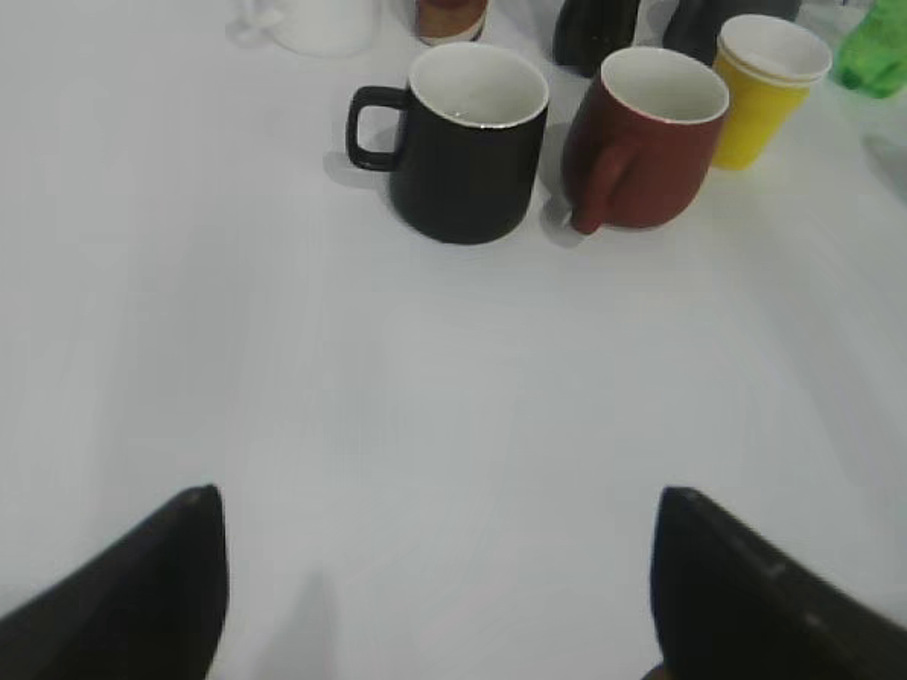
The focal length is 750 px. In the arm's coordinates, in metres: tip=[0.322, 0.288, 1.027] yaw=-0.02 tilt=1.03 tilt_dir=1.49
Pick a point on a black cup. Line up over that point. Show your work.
Black cup: pixel (464, 139)
Spot straight below the gripper: below the picture
Offset right in the picture ~ 0.032 m
Offset up in the picture ~ 0.277 m
Picture right, in the arm's axes = (cos(yaw), sin(yaw)) = (cos(-0.02), sin(-0.02)) = (1.000, -0.020)
Picture up, in the arm's axes = (-sin(yaw), cos(yaw)) = (0.020, 1.000)
Move = offset right * picture right + offset up * picture up = 0.032 * (1.000, -0.020) + 0.277 * (0.020, 1.000) = (0.038, 0.276) m
New position = tip + move = (0.322, 0.288) + (0.038, 0.276) = (0.360, 0.564) m
Length of the move = sqrt(0.038**2 + 0.276**2) = 0.279 m
Lined up already (within 0.02 m)? 0.279 >= 0.02, so no
